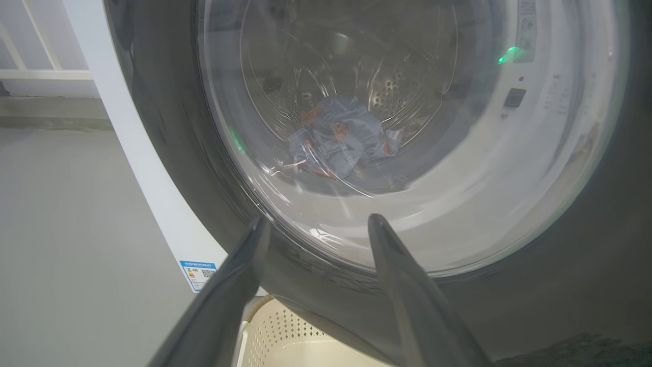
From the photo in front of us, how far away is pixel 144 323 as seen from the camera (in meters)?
0.434

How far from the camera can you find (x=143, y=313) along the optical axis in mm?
448

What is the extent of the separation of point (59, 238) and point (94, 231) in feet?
0.246

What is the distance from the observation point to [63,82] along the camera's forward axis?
0.939m

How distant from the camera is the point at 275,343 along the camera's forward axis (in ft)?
1.368

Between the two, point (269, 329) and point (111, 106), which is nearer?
point (111, 106)

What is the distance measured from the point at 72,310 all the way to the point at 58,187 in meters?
0.459

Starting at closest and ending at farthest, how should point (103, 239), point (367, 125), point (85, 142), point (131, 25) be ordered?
point (131, 25) → point (367, 125) → point (103, 239) → point (85, 142)

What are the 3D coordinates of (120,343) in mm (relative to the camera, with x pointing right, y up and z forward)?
(-349, -282, 403)

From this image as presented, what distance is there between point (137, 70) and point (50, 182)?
843 mm

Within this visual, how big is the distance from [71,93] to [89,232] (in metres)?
0.781

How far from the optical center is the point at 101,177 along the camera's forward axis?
0.745m

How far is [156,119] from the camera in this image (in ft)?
0.756

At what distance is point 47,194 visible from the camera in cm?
66.4

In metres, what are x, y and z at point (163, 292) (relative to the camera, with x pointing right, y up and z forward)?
(-0.323, -0.228, 0.485)

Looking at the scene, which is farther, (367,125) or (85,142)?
(85,142)

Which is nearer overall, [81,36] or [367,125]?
[81,36]

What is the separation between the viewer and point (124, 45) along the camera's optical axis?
0.188 metres

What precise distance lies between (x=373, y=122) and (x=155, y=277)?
0.533m

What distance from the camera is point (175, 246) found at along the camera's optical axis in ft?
1.299

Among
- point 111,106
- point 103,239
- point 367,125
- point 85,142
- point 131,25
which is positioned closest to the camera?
point 131,25

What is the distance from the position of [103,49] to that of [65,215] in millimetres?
648

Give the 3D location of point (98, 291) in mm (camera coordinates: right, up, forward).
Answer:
(-452, -224, 472)
